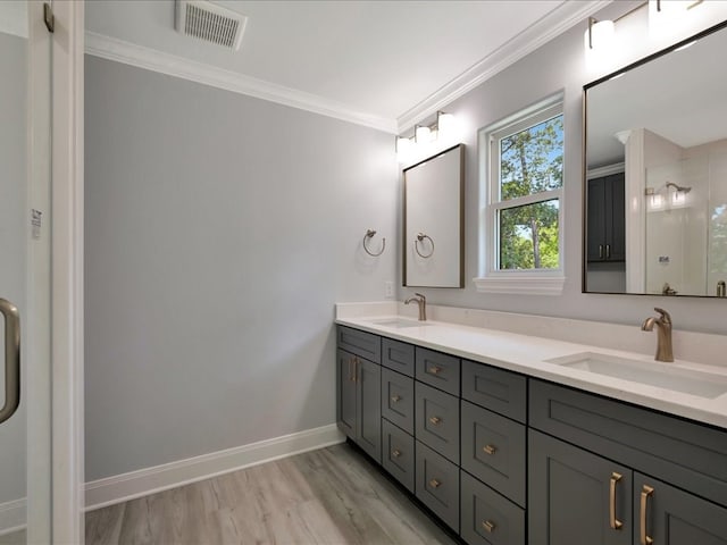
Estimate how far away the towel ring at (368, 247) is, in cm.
279.2
